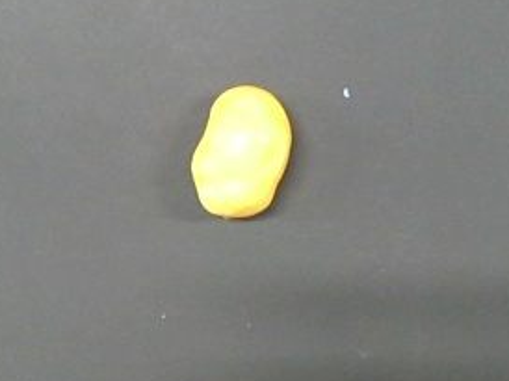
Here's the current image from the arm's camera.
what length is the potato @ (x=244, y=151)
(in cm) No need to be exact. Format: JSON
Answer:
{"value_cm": 9}
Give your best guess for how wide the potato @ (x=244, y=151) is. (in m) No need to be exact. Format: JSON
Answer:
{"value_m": 0.07}
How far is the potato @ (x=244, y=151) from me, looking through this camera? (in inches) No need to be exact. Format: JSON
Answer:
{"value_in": 20}
